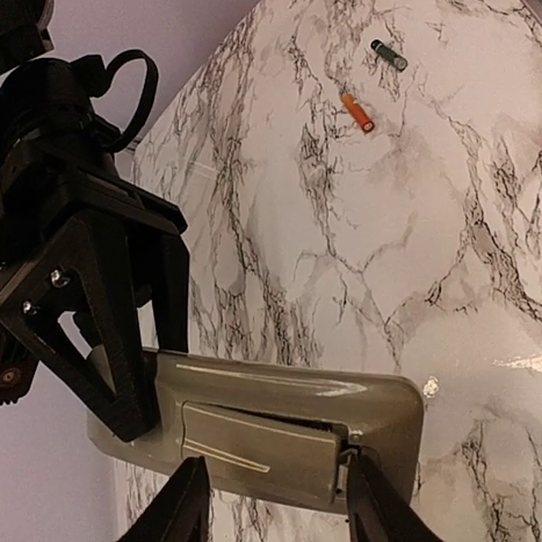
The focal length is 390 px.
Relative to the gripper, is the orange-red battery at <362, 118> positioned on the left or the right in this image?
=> right
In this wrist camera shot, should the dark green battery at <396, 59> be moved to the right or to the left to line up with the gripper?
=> left
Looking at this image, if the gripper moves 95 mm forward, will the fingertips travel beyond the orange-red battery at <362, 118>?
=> no
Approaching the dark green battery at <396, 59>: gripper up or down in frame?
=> up
